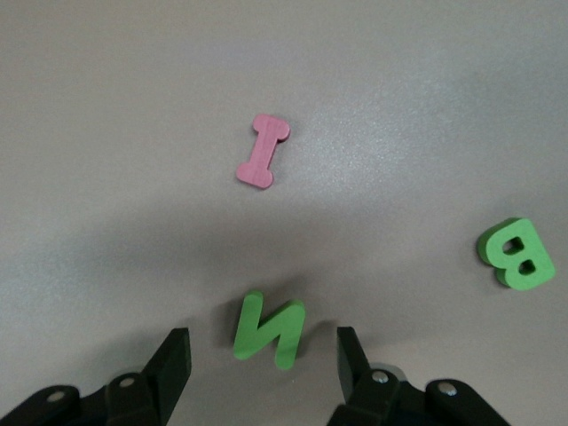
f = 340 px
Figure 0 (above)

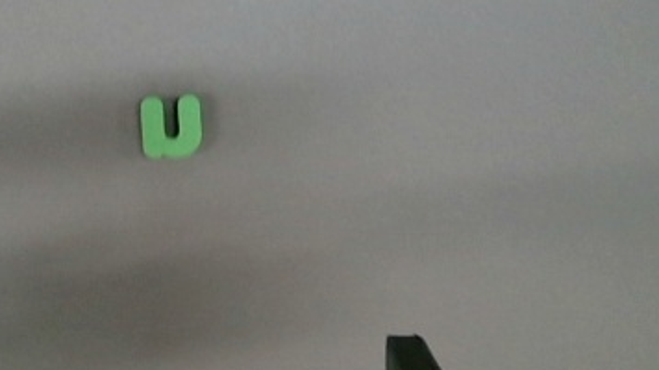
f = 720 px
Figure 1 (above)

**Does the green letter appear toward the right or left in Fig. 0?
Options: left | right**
right

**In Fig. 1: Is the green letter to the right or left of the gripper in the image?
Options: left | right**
left

